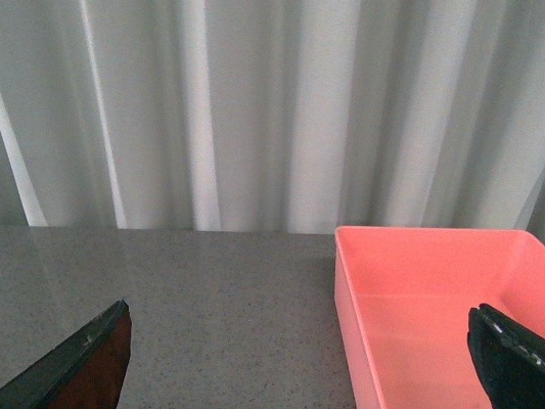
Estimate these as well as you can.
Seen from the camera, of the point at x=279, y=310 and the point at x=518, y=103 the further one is the point at x=518, y=103.
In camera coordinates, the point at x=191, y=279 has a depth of 23.0 inches.
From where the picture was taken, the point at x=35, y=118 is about 24.5 inches away.
